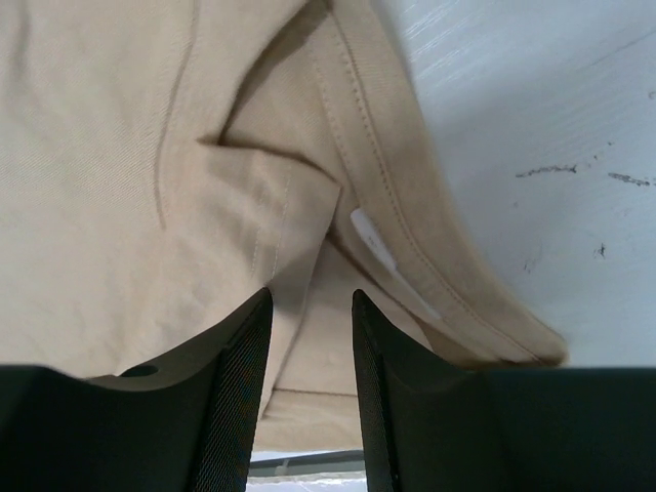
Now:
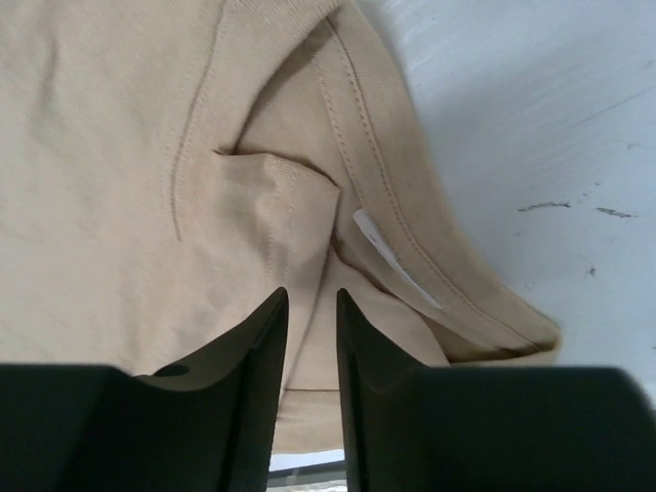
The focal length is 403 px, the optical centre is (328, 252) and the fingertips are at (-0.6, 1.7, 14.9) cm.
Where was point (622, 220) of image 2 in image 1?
[639, 189]
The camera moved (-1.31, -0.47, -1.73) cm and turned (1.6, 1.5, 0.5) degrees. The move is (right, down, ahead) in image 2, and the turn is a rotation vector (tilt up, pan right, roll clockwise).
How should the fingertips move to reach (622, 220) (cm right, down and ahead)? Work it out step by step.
Same point in image 1: (639, 189)
Lens distortion: small
Corrected for the turn = (639, 189) rotated by (-1.6, -1.5, -0.5) degrees = (621, 199)
Parallax in y = 199 - 220 = -21 px
Pixels from centre = 199 - 252 = -53 px
Depth = (focal length * move down - pixels from centre * move ahead) / parallax = (403 * (-0.47) - (-53) * (-1.73)) / (-21) = (-189.41 - 91.69) / (-21) = -281.1 / (-21) = 13.4 cm
Right of the camera = (x - centre x) * depth / focal length = (622 - 328) * 13.4 / 403 = 9.8 cm
Down from the camera = (y - centre y) * depth / focal length = (220 - 252) * 13.4 / 403 = -1.1 cm
From the fingertips = (right, down, depth) - fingertips = (9.8, -1.1, 13.4) - (-0.6, 1.7, 14.9) = (10.4, -2.8, -1.5) cm
Would the fingertips close on that exact spot? no
